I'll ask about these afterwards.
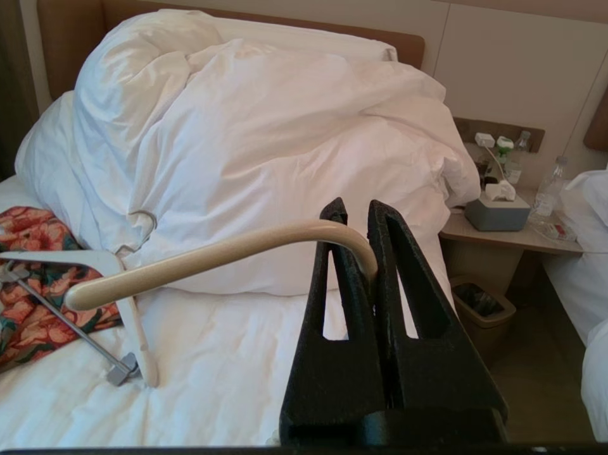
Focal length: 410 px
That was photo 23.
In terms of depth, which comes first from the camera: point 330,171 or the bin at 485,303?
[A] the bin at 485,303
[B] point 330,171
B
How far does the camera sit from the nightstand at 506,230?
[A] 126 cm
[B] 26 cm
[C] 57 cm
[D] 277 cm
A
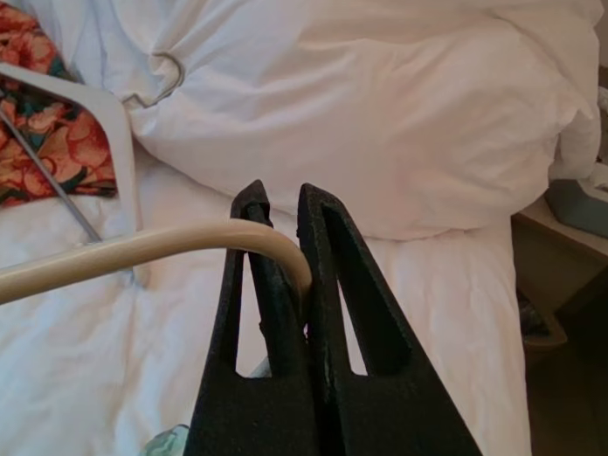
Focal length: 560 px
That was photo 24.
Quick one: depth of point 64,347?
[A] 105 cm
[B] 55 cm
B
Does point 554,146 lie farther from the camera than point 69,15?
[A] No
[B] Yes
B
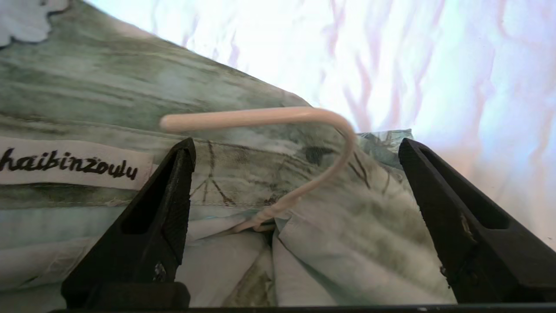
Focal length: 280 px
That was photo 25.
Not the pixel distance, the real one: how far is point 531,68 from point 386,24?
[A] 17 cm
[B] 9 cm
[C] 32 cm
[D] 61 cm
A
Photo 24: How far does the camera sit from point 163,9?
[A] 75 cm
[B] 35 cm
A
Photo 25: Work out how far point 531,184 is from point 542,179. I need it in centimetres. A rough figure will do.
1 cm
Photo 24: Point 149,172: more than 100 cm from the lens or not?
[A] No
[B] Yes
A
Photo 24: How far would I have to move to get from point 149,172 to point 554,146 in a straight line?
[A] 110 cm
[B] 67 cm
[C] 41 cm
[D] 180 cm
B
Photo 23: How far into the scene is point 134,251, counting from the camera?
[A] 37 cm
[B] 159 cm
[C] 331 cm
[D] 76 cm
D
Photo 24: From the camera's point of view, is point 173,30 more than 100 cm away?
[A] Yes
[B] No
B
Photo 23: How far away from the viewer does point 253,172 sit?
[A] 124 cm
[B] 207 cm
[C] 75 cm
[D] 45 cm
C
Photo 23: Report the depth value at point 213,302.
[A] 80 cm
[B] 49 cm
A
